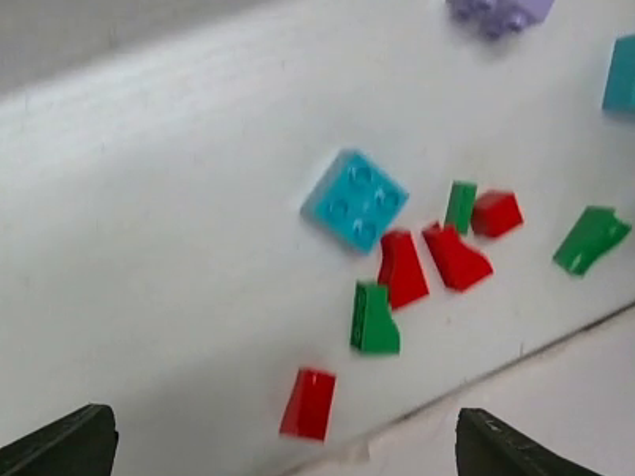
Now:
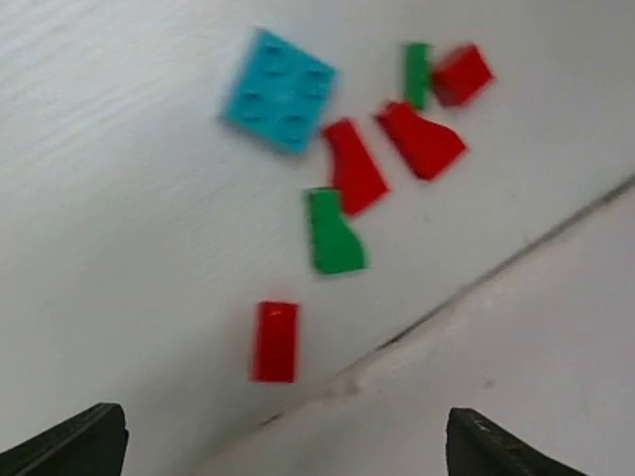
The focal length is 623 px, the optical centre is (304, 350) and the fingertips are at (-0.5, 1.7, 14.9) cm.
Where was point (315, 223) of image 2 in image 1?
[362, 309]
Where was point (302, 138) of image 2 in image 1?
[370, 241]
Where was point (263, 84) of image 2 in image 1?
[349, 194]
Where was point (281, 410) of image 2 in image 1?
[300, 465]
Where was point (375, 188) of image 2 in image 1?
[417, 290]
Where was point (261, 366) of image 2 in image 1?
[297, 422]
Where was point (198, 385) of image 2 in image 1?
[234, 431]
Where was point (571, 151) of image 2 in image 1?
[568, 286]
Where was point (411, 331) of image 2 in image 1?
[419, 412]
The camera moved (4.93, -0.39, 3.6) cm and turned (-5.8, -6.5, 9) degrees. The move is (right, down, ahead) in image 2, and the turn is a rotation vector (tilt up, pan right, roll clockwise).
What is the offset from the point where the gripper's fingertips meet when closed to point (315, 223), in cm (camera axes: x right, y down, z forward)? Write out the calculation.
Match in image 1: (362, 309)
Lens distortion: small
Corrected for the turn = (362, 309) rotated by (5.8, 6.5, -9) degrees = (423, 229)
Disparity in x = 423 - 315 = 108 px
Pixels from centre = 423 - 304 = 119 px
Depth = (focal length * move right - pixels from centre * move ahead) / disparity = (623 * 4.93 - 119 * 3.6) / 108 = (3071.39 - 428.4) / 108 = 2642.99 / 108 = 24.5 cm
Right of the camera = (x - centre x) * depth / focal length = (315 - 304) * 24.5 / 623 = 0.4 cm
Down from the camera = (y - centre y) * depth / focal length = (223 - 350) * 24.5 / 623 = -5.0 cm
From the fingertips = (right, down, depth) - fingertips = (0.4, -5.0, 24.5) - (-0.5, 1.7, 14.9) = (0.9, -6.7, 9.6) cm
Between the fingers? no
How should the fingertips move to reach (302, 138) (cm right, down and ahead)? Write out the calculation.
Match in image 1: (370, 241)
Lens distortion: small
Corrected for the turn = (370, 241) rotated by (5.8, 6.5, -9) degrees = (421, 157)
Disparity in x = 421 - 302 = 119 px
Pixels from centre = 421 - 304 = 117 px
Depth = (focal length * move right - pixels from centre * move ahead) / disparity = (623 * 4.93 - 117 * 3.6) / 119 = (3071.39 - 421.2) / 119 = 2650.19 / 119 = 22.3 cm
Right of the camera = (x - centre x) * depth / focal length = (302 - 304) * 22.3 / 623 = -0.1 cm
Down from the camera = (y - centre y) * depth / focal length = (138 - 350) * 22.3 / 623 = -7.6 cm
From the fingertips = (right, down, depth) - fingertips = (-0.1, -7.6, 22.3) - (-0.5, 1.7, 14.9) = (0.4, -9.3, 7.4) cm
Between the fingers? no
